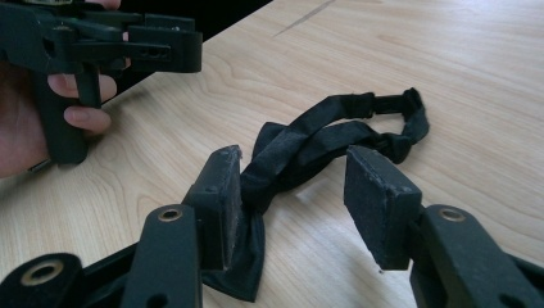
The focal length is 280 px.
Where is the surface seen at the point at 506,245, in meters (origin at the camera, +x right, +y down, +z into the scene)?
(0.096, 0.037, 0.113)

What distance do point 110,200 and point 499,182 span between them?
0.222 meters

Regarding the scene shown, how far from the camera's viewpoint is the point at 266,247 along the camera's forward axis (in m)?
0.138

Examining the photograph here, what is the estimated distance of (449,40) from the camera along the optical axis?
205mm

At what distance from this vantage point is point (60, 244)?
171mm

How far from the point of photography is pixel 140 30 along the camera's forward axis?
0.151 meters

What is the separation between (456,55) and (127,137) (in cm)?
25.5

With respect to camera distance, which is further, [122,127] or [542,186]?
[122,127]

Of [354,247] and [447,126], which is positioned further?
[447,126]

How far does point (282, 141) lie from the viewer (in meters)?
0.132

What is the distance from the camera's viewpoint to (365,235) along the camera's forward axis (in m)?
0.088

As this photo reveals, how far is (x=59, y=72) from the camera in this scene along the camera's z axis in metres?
0.146

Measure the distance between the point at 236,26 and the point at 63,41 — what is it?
21.1 centimetres

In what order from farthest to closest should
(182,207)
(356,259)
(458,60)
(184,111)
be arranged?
1. (184,111)
2. (458,60)
3. (356,259)
4. (182,207)

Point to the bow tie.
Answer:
(321, 144)

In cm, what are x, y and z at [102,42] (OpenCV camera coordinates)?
(-8.6, -5.7, 14.2)

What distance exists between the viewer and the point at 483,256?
0.183 ft
